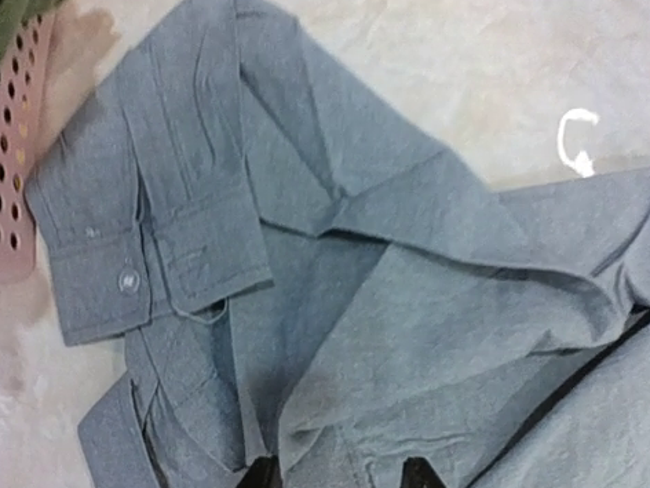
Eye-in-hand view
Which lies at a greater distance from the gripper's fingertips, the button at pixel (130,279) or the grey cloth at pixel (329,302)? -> the button
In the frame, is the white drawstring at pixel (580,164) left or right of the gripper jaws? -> right
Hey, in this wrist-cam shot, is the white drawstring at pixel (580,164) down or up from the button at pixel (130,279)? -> up
